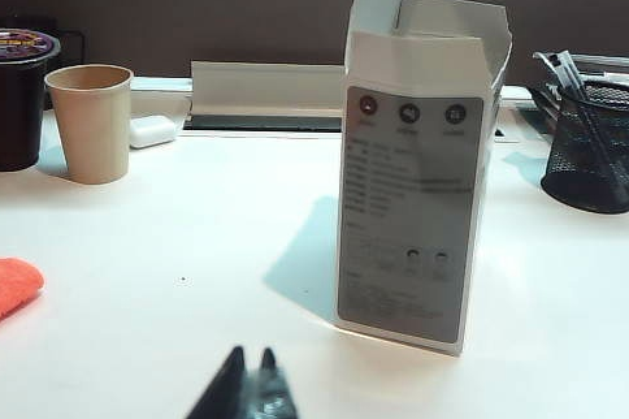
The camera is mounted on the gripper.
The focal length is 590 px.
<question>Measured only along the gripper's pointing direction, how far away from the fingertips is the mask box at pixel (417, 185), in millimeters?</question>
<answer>roughly 201 millimeters</answer>
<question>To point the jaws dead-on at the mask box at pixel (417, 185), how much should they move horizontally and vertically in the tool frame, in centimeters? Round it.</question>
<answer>right 7 centimeters and down 10 centimeters</answer>
